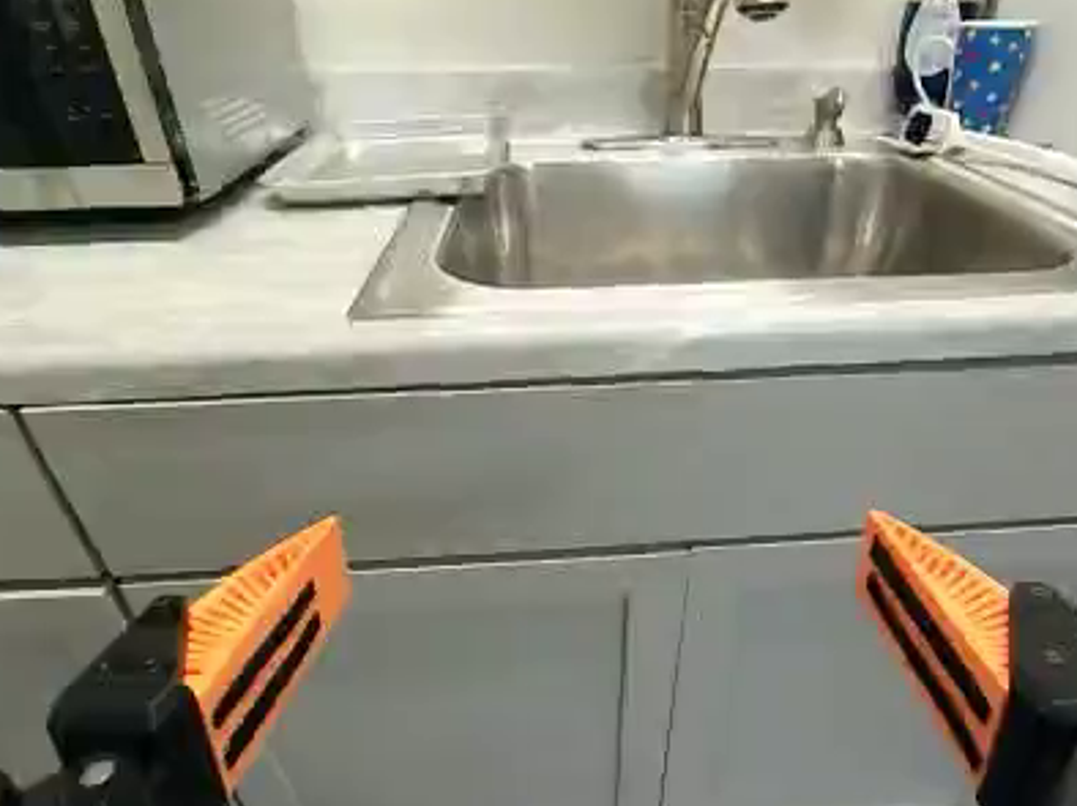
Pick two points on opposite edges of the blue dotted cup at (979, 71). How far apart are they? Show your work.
Real span ≈ 8.0 cm
Endpoints: (956, 67), (1023, 80)
Span in the image = √((1023 − 956)² + (80 − 67)²) = 68 px
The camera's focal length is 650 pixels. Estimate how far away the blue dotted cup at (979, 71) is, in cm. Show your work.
Distance from the camera = focal length × real span / span in the image = 650 × 8.0 / 68 = 76.5 cm
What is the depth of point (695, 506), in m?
0.504
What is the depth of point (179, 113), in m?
0.526
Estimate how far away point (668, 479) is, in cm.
48.7
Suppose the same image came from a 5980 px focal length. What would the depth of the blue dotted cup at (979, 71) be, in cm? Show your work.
Distance from the camera = focal length × real span / span in the image = 5980 × 8.0 / 68 = 703.5 cm
